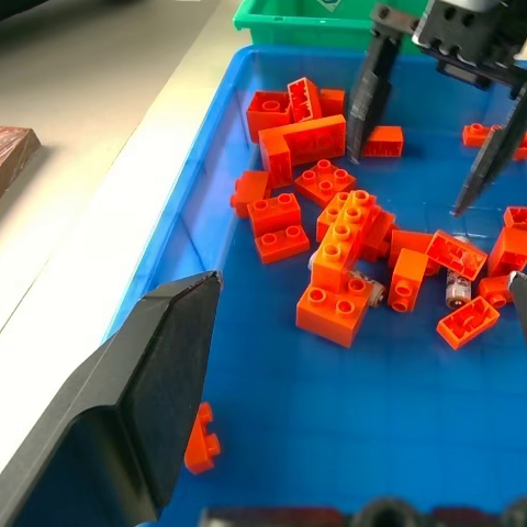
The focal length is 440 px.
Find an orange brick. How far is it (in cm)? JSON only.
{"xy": [412, 262], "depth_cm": 22.1}
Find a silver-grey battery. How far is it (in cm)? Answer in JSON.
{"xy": [458, 288], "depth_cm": 23.1}
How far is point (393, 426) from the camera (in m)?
0.199
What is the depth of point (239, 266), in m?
0.254
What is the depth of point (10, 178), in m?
0.300
